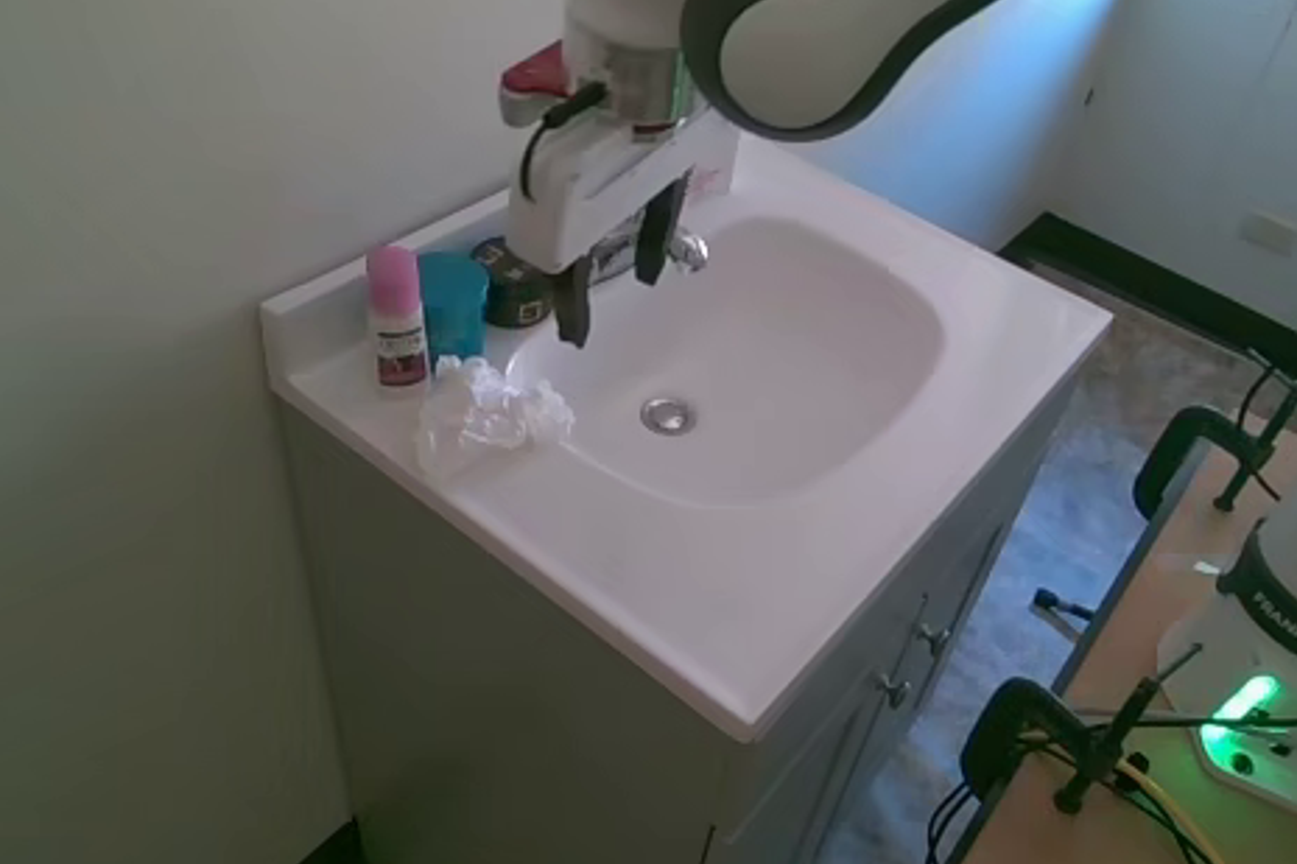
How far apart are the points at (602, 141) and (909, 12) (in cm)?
20.1
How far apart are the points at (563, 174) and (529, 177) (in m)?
0.018
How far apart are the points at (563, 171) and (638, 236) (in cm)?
18.4
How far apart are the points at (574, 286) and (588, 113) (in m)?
0.123
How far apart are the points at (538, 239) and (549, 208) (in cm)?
2.3
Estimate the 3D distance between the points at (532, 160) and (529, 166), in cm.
0.4
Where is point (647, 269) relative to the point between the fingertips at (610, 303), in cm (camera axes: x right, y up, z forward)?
2.5, 2.6, 1.9
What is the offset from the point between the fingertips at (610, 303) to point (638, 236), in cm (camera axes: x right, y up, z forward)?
1.9, 4.8, 0.4
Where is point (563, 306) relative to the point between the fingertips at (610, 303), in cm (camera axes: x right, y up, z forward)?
-2.6, -0.8, -5.5
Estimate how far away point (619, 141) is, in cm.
62.6
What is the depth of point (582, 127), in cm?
61.2
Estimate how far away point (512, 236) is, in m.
0.631
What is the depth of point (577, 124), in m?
0.607
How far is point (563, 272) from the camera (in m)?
0.689
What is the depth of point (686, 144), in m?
0.708
